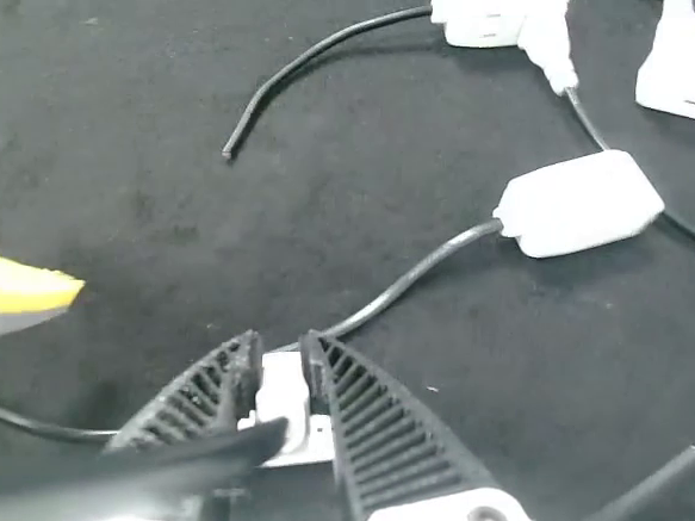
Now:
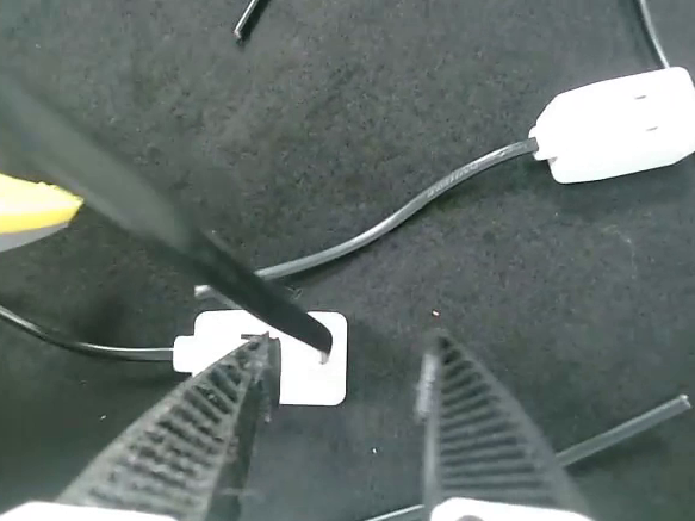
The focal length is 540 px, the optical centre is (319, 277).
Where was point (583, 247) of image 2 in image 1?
[564, 314]
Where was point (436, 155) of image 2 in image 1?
[412, 243]
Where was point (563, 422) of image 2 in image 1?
[576, 493]
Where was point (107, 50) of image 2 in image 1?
[111, 177]
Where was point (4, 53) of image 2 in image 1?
[17, 185]
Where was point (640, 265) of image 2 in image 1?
[623, 327]
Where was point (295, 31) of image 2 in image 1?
[277, 150]
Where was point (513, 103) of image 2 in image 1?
[477, 193]
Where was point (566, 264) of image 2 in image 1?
[551, 331]
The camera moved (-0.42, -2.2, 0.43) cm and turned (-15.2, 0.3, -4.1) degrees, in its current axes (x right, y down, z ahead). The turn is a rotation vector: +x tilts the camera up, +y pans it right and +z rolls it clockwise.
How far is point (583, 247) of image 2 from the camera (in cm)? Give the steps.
In image 1: (564, 314)
Lens distortion: small
Without the rotation = (564, 314) rotated by (15.2, -0.3, 4.1) degrees = (566, 187)
Shift in y = 187 - 247 = -60 px
Pixels from centre = 187 - 277 = -90 px
Depth = (focal length · move down - pixels from centre · move ahead) / shift = (540 · (-2.2) - (-90) · 0.43) / (-60) = (-1188 - (-38.7)) / (-60) = -1149.3 / (-60) = 19.2 cm
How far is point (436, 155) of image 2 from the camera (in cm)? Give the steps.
In image 1: (412, 243)
Lens distortion: small
Without the rotation = (412, 243) rotated by (15.2, -0.3, 4.1) degrees = (422, 101)
Shift in y = 101 - 155 = -54 px
Pixels from centre = 101 - 277 = -176 px
Depth = (focal length · move down - pixels from centre · move ahead) / shift = (540 · (-2.2) - (-176) · 0.43) / (-54) = (-1188 - (-75.68)) / (-54) = -1112.32 / (-54) = 20.6 cm
